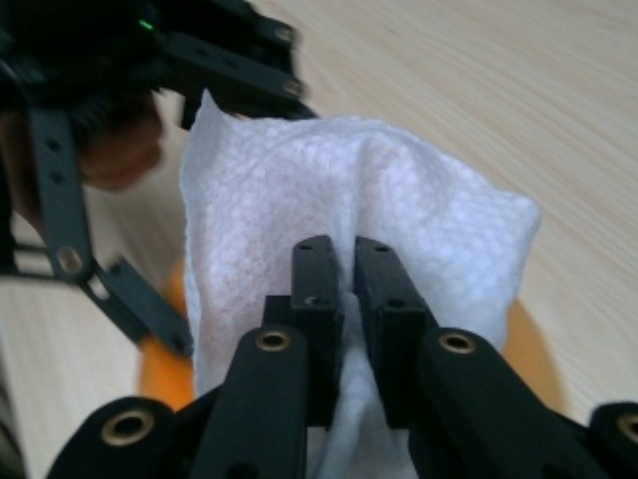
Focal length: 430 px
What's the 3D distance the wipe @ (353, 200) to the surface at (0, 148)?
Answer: 0.105 metres
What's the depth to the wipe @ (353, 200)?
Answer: 0.110 metres
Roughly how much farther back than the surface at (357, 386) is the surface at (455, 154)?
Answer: 0.203 metres
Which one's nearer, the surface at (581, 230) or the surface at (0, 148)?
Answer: the surface at (0, 148)
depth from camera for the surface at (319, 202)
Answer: 0.113 metres
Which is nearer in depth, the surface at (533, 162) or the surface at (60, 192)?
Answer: the surface at (60, 192)
